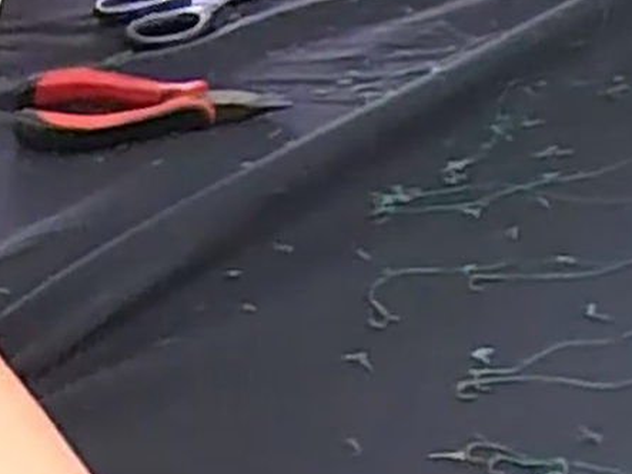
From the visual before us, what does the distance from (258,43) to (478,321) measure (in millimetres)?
221

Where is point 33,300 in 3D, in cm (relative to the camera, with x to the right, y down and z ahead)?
(-9.5, 2.1, 36.9)

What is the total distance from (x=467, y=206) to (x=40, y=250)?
0.548 feet

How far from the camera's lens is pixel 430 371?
1.207 feet

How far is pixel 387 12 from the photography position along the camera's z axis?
1.900ft

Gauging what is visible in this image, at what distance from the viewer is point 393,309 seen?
39.2 centimetres

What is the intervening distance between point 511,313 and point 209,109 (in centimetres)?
17.0

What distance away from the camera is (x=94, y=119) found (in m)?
0.461

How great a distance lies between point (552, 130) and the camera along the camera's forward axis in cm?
48.5

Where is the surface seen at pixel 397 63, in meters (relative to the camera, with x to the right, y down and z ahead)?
(0.040, -0.086, 0.542)

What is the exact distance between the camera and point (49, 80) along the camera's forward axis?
48.0cm

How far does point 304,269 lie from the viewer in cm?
40.9

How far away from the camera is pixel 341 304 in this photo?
0.395m

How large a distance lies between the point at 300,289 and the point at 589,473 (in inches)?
4.71

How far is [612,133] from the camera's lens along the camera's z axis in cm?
49.1

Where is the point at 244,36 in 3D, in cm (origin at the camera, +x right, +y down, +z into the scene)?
(-3.7, -10.2, 55.6)

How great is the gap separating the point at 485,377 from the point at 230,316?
3.46 inches
